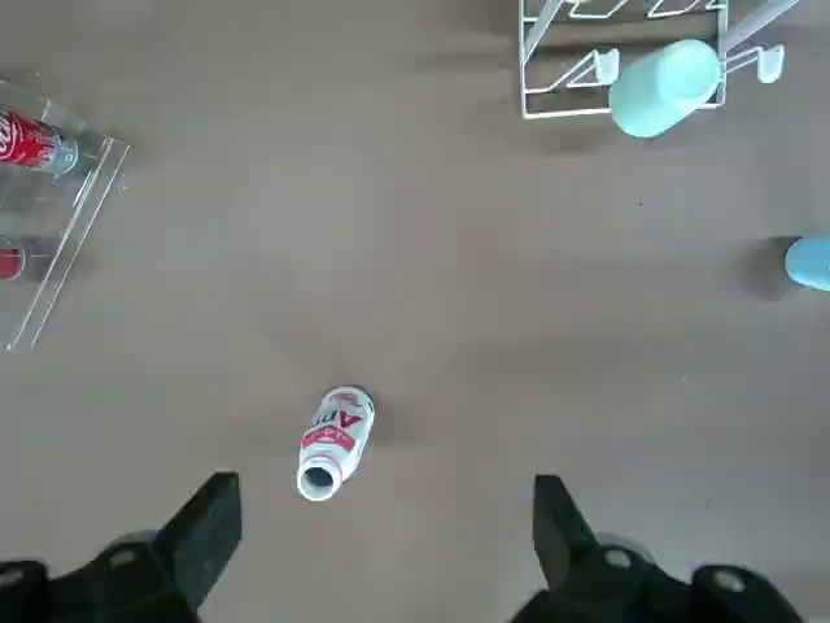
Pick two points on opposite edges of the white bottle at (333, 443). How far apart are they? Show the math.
Actual size ≈ 6.1 cm
Edges: (306, 430), (359, 456)
Size in the image = √((359 - 306)² + (456 - 430)²) = 59 px
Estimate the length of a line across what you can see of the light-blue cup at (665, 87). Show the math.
Actual size ≈ 6.4 cm
Edges: (645, 57), (685, 117)
Size in the image = √((685 - 645)² + (117 - 57)²) = 72 px
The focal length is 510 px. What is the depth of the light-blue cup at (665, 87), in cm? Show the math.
Depth = focal length × actual size / size in the image = 510 × 6.4 / 72 = 45.3 cm
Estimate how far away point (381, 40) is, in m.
0.57
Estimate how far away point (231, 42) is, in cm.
57.3
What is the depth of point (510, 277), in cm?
61.2
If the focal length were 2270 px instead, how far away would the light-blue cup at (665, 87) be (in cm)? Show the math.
Depth = focal length × actual size / size in the image = 2270 × 6.4 / 72 = 201.8 cm
